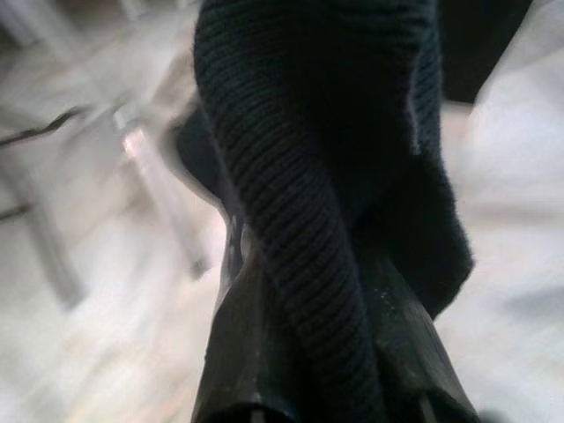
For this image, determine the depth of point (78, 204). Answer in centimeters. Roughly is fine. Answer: Approximately 86 cm.
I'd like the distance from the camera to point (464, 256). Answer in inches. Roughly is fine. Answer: Approximately 4 in.
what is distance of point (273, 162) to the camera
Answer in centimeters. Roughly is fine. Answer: Approximately 6 cm.
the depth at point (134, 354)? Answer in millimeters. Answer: Approximately 705 mm.
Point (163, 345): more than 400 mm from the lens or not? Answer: Yes.
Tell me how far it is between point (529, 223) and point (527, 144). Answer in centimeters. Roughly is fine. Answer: Approximately 22 cm.
